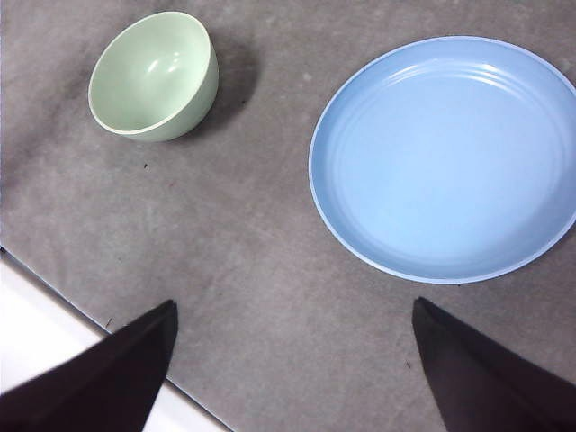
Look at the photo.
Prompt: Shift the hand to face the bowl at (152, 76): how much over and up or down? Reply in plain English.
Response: About 15.3 cm to the left and 5.2 cm up.

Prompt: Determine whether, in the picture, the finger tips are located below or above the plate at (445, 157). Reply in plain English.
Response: The finger tips appear below the plate at (445, 157) in the picture.

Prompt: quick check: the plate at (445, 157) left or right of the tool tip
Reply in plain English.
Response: Right.

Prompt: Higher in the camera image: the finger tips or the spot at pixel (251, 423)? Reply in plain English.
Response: The finger tips are higher in the camera image.

